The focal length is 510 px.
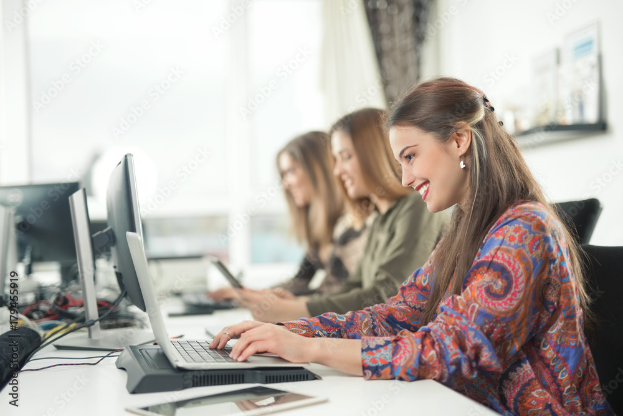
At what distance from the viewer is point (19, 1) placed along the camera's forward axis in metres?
3.08

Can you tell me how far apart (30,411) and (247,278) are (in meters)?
2.38

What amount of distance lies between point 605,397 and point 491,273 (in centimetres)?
42

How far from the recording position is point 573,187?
2.15 metres

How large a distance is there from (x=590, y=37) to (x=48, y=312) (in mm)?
2191

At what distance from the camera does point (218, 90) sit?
11.1 feet

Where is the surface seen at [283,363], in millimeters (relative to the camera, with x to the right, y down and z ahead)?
(-49, 270, 883)

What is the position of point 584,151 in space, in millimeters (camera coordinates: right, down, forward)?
(1112, -229, 2068)

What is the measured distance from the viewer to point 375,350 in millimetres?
863

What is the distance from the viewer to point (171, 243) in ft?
11.1

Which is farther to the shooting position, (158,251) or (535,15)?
(158,251)

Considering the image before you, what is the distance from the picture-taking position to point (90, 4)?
3215 millimetres

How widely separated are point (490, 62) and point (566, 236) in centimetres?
206

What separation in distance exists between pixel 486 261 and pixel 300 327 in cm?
41

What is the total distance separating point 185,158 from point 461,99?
98.7 inches

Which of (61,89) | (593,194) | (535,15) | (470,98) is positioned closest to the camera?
(470,98)

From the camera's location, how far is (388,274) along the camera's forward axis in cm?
159

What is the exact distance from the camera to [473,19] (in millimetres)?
2988

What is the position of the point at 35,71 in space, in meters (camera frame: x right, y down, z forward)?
(-1.71, -0.84, 3.13)

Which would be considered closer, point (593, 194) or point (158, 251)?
point (593, 194)

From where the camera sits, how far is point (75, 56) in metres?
3.18

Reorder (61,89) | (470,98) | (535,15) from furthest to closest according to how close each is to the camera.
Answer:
(61,89) > (535,15) > (470,98)

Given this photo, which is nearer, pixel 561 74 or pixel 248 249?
pixel 561 74
